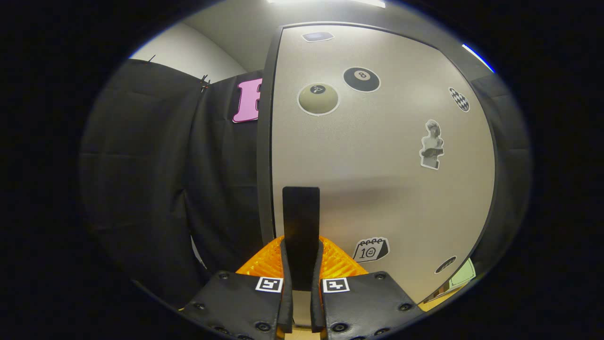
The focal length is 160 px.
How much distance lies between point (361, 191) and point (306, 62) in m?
0.202

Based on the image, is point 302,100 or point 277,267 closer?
point 277,267

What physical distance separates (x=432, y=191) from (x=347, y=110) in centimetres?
15.3

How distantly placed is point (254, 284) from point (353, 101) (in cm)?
20.1

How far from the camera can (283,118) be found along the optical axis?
0.158m

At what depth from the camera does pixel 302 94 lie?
0.155 meters

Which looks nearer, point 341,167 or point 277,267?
point 277,267

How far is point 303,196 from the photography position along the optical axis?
115 millimetres

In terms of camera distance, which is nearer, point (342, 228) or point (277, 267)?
point (277, 267)

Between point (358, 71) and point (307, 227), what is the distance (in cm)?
21.4

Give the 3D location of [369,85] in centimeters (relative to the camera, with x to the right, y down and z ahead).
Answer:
(8.1, -12.2, 14.2)

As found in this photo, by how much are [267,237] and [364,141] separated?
16.2 cm

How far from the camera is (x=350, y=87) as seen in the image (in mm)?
146

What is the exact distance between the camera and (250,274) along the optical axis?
2.84 inches

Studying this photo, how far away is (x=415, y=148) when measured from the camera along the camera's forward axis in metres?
0.136

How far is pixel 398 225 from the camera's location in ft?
0.468

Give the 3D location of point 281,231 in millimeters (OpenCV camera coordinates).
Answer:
(-24, 73, 155)

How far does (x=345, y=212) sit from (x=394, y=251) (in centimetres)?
9.9

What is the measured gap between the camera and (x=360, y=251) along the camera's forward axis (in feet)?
0.492

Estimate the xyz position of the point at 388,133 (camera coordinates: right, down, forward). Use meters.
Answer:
(0.095, -0.050, 0.142)

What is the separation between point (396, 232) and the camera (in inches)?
5.63
